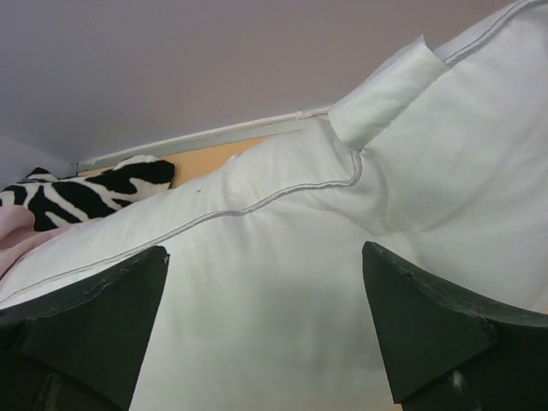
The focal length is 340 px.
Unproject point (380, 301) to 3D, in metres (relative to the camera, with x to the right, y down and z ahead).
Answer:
(0.039, 0.035, 0.125)

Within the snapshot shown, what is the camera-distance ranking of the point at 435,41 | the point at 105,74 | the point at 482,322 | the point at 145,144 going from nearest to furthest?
the point at 482,322 → the point at 435,41 → the point at 105,74 → the point at 145,144

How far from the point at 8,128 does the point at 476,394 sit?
0.88 meters

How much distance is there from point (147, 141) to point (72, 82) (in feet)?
0.61

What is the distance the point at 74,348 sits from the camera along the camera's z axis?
0.08m

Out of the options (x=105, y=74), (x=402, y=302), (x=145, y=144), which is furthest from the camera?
(x=145, y=144)

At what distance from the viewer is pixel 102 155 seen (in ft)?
2.51

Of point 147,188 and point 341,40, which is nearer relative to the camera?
point 341,40

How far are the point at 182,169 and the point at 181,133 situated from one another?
0.252 ft

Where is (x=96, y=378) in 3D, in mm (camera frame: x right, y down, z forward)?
(-49, 46, 91)

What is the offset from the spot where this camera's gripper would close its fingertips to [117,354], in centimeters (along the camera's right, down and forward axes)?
(-4.3, 2.6, -4.7)

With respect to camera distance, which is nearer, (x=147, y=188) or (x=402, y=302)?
(x=402, y=302)

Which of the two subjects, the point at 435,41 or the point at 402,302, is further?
the point at 435,41

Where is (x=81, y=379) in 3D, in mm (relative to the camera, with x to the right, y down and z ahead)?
(-49, 43, 84)

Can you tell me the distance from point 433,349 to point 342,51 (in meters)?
0.40

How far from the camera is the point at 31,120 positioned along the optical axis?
25.62 inches

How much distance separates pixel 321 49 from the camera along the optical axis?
41.1 cm

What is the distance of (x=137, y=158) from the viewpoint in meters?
0.59

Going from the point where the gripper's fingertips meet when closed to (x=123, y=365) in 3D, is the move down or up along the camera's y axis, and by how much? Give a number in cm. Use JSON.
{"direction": "down", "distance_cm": 3.1}

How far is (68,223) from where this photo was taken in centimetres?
52.3

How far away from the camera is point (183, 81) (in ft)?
1.64

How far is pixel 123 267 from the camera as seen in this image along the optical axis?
4.45 inches

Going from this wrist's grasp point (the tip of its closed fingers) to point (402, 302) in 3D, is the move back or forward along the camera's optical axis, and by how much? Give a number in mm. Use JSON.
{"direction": "back", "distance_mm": 47}

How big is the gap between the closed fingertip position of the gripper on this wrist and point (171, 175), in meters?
0.50

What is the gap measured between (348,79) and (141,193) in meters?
0.38

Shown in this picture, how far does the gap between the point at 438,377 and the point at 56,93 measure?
0.67 m

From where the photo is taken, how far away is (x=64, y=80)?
1.707ft
